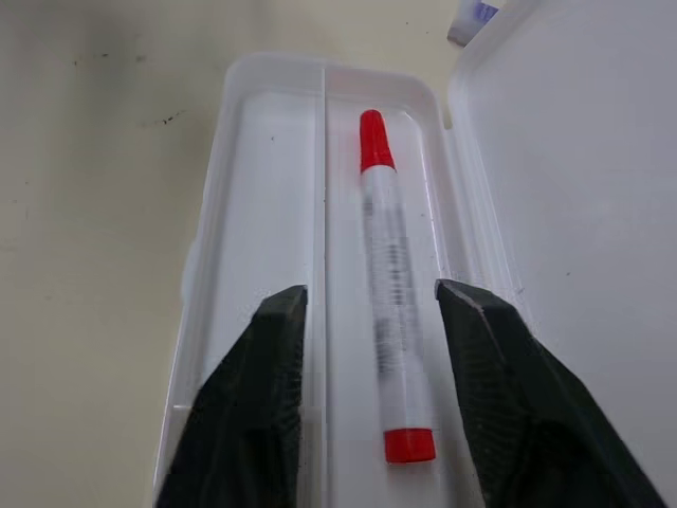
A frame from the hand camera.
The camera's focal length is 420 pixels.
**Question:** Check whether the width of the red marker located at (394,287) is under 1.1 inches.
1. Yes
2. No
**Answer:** 1

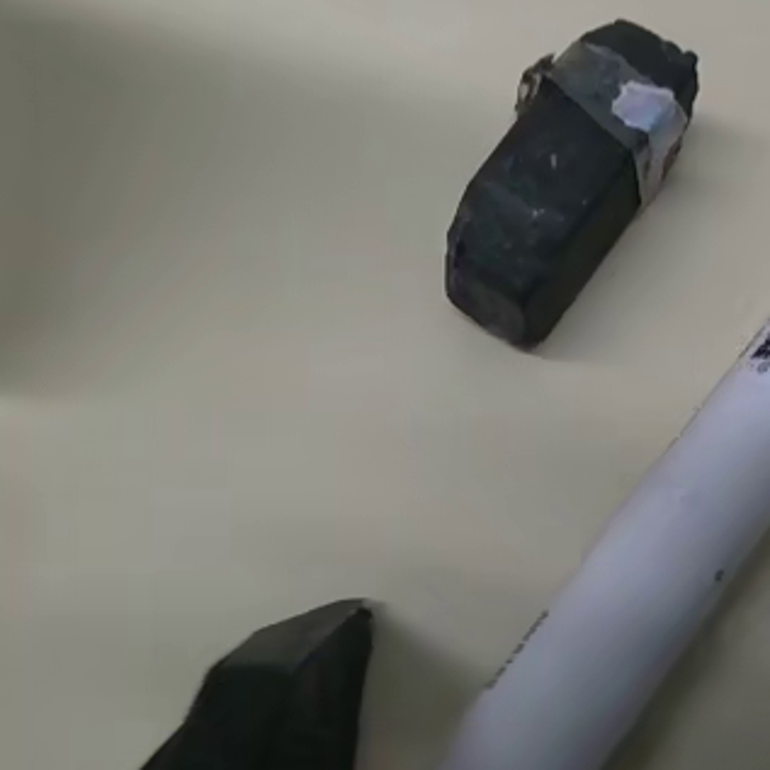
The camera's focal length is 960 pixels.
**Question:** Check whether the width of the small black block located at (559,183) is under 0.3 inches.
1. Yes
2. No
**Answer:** 2

